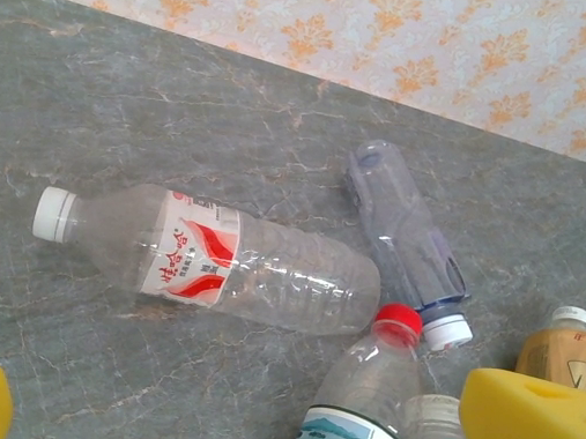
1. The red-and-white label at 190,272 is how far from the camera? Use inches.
10.6 in.
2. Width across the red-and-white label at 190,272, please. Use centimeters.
Probably around 4.5 cm.
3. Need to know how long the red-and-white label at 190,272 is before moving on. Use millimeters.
Best guess, 64 mm.
